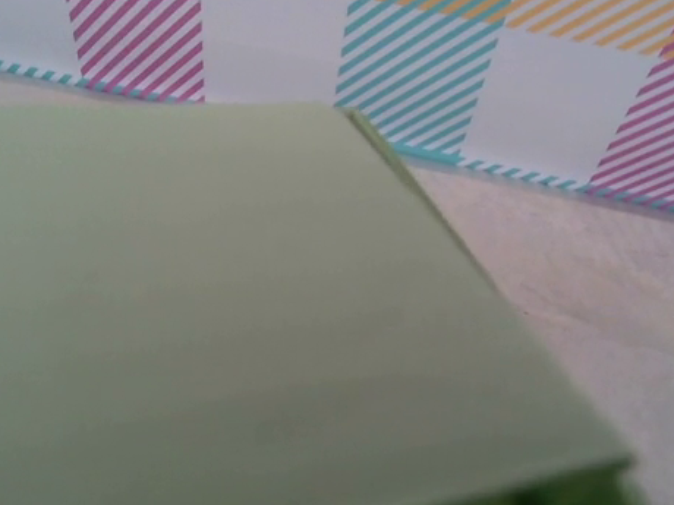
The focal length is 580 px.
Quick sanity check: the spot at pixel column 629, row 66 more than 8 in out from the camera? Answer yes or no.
Yes
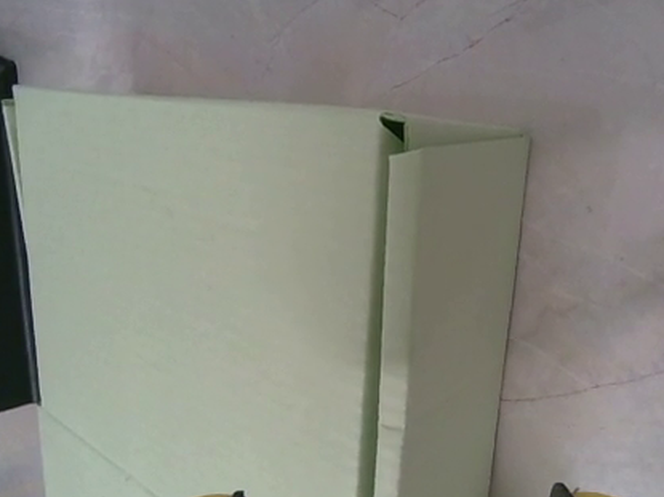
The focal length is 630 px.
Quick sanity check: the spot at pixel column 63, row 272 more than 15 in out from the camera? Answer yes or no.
No
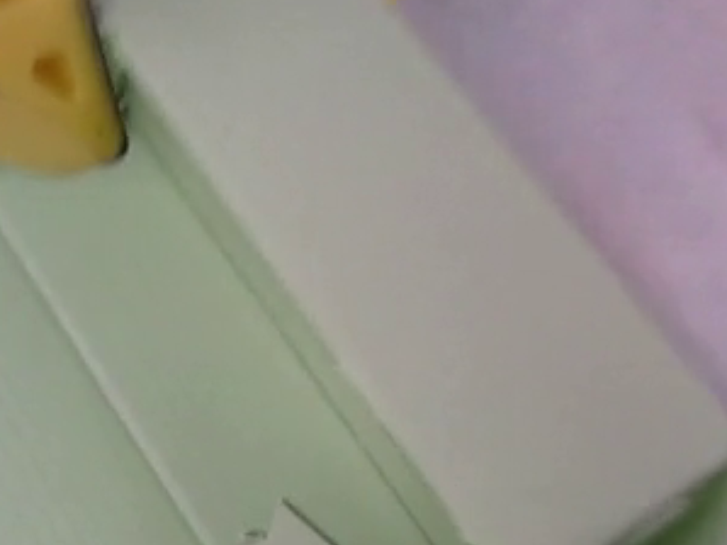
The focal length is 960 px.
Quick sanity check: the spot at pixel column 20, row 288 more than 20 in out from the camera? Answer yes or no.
No
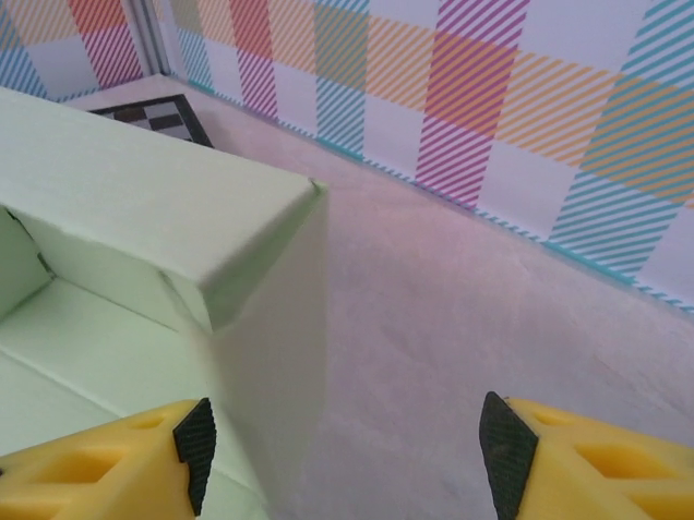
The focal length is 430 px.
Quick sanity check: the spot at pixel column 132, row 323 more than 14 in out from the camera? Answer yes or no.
No
